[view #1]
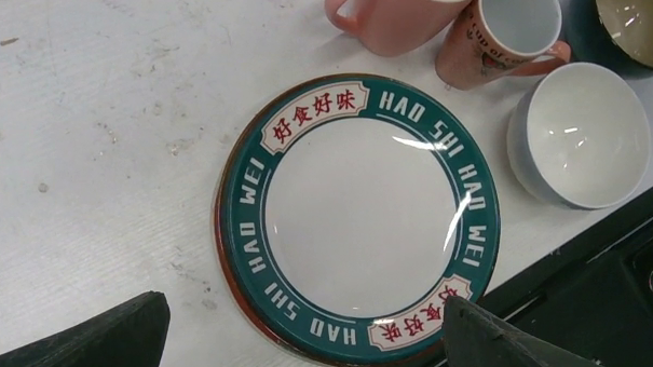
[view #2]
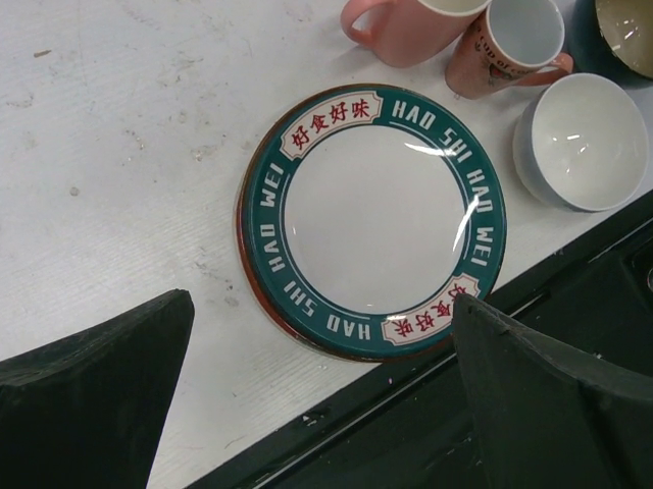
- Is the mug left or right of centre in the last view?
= right
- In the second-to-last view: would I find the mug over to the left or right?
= right
